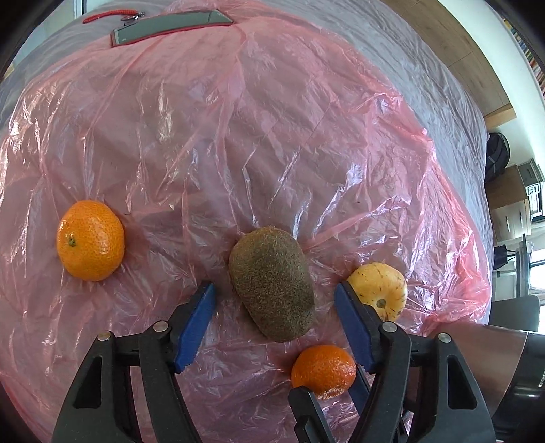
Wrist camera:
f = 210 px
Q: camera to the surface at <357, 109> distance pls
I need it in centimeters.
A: Its depth is about 16.1 cm.
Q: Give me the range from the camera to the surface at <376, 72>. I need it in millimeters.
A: Roughly 191 mm from the viewpoint.
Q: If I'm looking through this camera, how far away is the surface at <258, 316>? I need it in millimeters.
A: Maybe 110 mm.
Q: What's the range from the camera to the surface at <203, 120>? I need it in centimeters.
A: About 11.3 cm.
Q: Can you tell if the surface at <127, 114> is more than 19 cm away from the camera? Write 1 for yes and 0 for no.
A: 0
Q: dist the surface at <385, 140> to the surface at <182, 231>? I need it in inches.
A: Best guess: 7.8 in.
